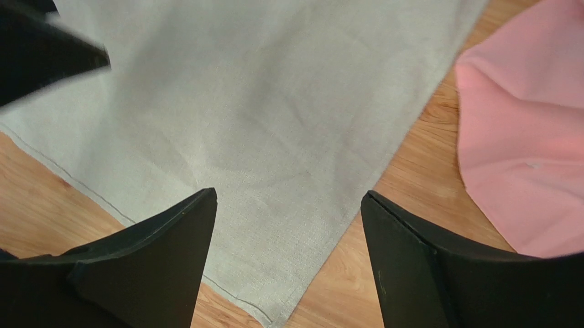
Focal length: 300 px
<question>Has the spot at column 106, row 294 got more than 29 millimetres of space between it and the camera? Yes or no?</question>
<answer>Yes</answer>
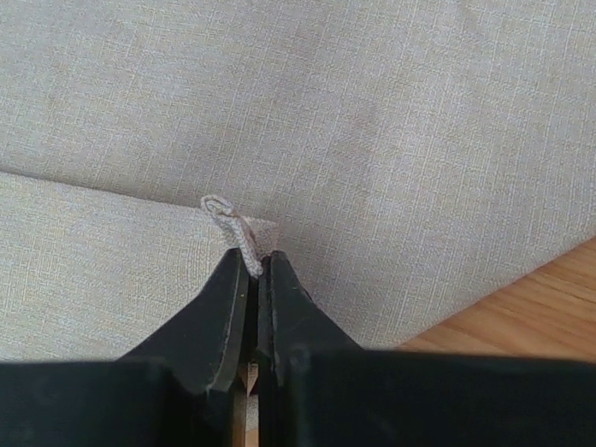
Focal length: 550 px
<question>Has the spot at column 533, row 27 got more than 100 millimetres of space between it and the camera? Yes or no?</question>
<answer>Yes</answer>
